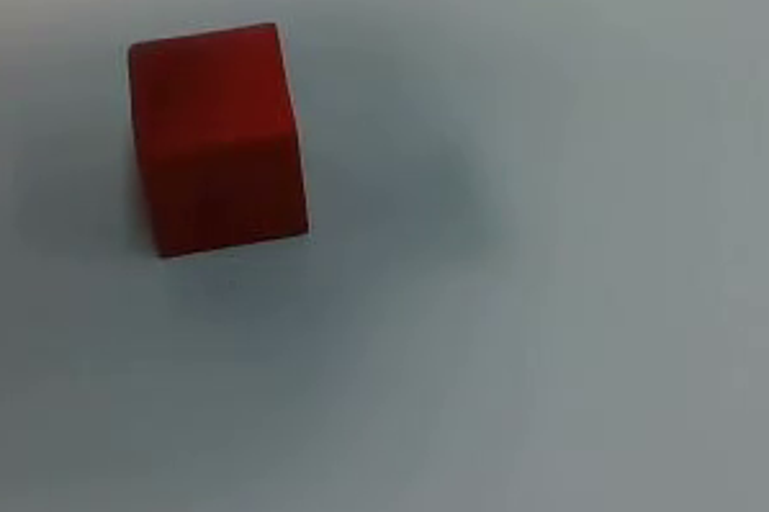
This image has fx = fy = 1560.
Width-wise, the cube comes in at 5 centimeters.
